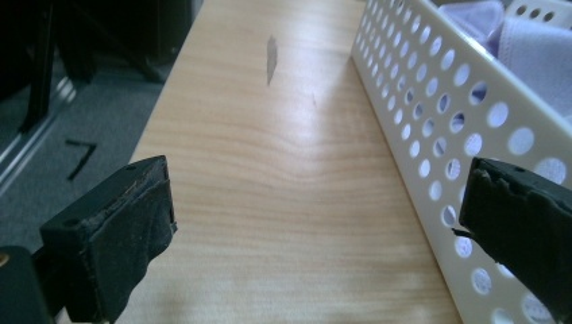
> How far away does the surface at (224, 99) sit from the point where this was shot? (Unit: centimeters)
19.4 centimetres
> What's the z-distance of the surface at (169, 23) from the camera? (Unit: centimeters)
110.0 centimetres
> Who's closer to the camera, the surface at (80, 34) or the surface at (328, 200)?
The surface at (328, 200)
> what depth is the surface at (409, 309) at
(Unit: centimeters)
11.8 centimetres
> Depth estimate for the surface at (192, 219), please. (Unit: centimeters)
12.7 centimetres
